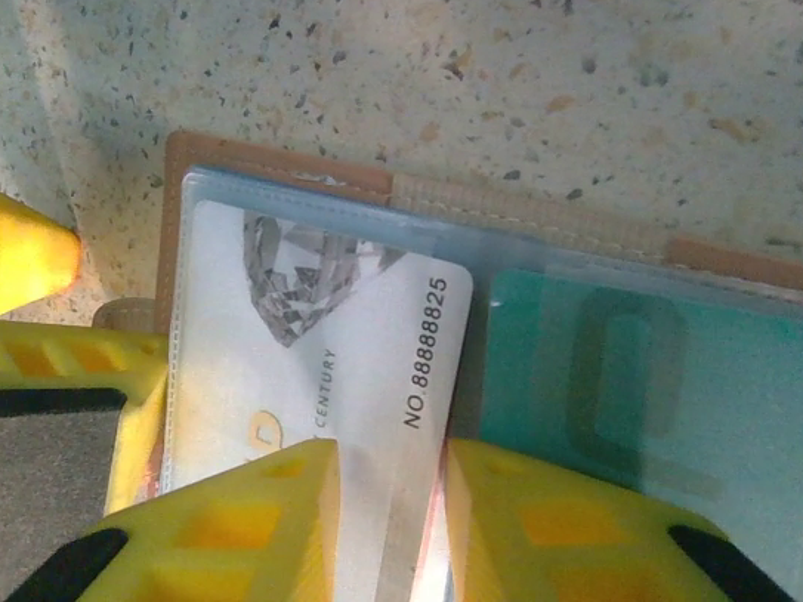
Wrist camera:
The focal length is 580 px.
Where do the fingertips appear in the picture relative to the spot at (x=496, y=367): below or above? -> In the picture, the fingertips are below the spot at (x=496, y=367).
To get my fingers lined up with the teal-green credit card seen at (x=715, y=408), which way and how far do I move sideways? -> 0.041 metres to the right to line up with the teal-green credit card seen at (x=715, y=408).
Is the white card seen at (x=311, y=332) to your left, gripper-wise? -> Yes
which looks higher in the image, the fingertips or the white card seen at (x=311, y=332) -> The white card seen at (x=311, y=332) is higher in the image.
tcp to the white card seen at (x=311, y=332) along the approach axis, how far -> Close to 0.015 metres.
